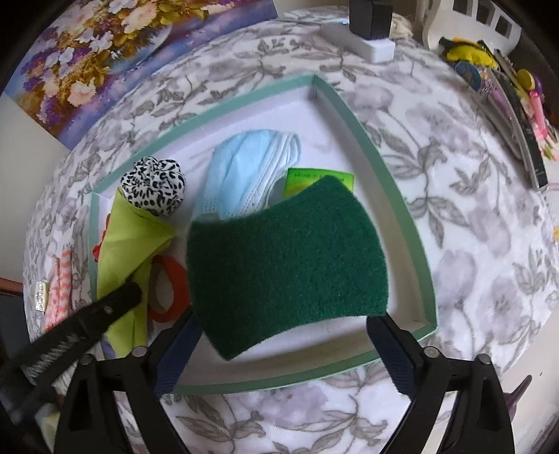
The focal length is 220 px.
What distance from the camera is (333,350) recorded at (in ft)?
0.446

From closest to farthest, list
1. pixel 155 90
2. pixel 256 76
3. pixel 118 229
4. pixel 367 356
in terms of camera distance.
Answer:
pixel 367 356
pixel 118 229
pixel 256 76
pixel 155 90

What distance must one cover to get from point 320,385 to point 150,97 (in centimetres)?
44.8

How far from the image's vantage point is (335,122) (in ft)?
0.539

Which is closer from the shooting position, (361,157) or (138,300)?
(138,300)

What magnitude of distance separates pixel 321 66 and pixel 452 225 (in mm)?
230

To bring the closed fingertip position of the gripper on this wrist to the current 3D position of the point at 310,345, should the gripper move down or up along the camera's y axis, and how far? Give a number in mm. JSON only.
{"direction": "down", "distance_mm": 35}

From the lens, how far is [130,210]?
0.141 metres

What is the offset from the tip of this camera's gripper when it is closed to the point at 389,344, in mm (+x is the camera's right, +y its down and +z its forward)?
(45, 6, -51)

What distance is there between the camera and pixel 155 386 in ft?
0.175

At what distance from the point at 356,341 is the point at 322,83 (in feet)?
0.709

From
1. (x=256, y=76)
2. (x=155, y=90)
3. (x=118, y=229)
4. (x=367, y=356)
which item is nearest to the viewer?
(x=367, y=356)

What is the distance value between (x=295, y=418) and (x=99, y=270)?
0.195m

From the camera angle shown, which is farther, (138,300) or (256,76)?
(256,76)

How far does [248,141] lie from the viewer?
5.78 inches

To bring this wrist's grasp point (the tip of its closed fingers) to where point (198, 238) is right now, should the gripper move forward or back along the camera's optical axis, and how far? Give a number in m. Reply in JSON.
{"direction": "back", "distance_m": 0.021}

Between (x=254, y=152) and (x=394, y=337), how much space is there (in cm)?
14.4

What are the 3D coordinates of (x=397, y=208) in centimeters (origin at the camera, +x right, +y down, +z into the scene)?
(7.7, -2.6, 12.9)

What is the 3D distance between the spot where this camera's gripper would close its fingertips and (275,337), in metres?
0.036

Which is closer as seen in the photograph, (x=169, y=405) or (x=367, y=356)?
(x=367, y=356)

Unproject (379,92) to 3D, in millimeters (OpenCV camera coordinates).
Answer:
(104, -168, 172)

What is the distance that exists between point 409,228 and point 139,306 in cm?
20.2

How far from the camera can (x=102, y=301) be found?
0.311 ft

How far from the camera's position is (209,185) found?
132 millimetres

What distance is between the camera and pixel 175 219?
18.0 cm

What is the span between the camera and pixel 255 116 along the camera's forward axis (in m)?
0.186

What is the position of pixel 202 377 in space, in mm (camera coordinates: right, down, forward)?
(-69, 112, 150)
